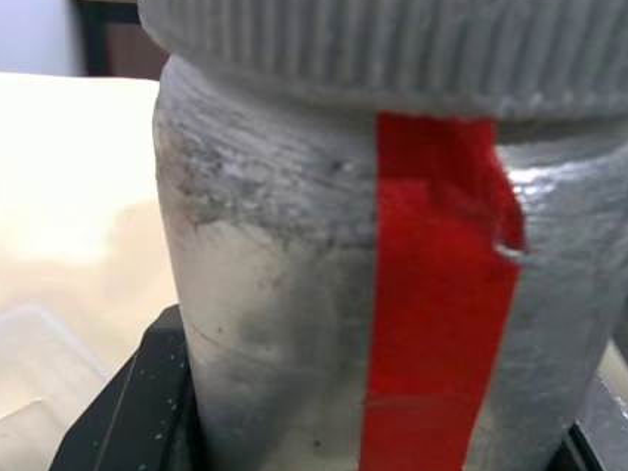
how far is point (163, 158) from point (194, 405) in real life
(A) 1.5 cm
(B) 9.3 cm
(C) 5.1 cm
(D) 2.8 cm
(D) 2.8 cm
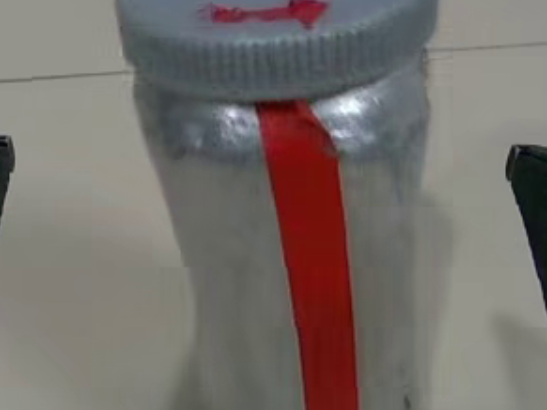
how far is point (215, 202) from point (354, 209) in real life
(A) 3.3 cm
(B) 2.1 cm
(B) 2.1 cm
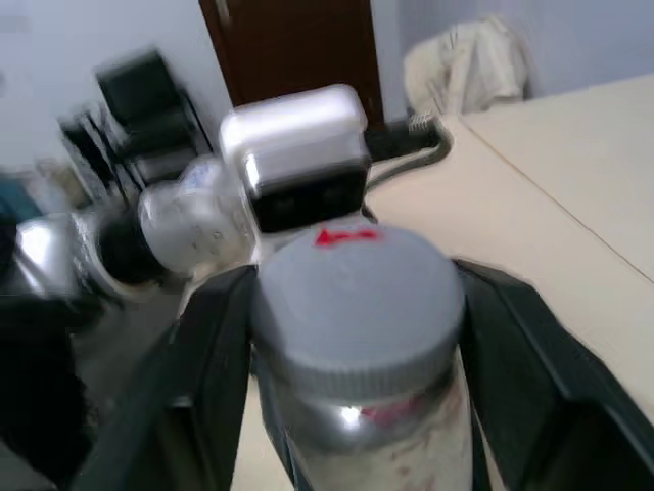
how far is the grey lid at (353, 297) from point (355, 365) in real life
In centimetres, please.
1.6 cm
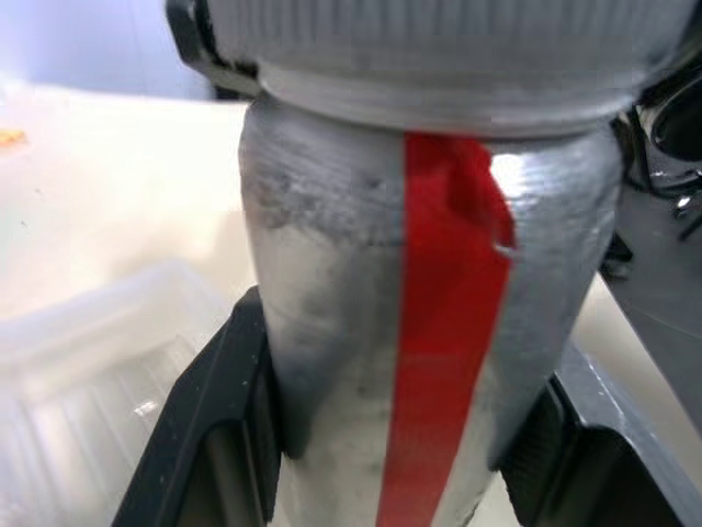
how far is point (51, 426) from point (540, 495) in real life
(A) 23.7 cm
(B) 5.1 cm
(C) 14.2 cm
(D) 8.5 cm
(A) 23.7 cm
